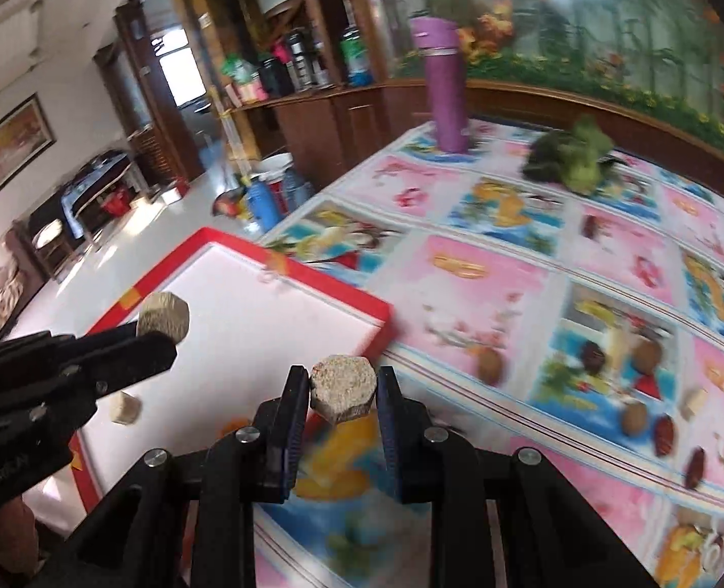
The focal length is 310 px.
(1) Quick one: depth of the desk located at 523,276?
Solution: 24.6 cm
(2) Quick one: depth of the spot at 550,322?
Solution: 20.9 cm
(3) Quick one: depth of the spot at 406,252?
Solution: 29.4 cm
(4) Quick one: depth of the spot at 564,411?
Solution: 16.1 cm
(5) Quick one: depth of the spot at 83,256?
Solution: 250.0 cm
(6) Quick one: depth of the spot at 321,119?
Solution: 131.9 cm
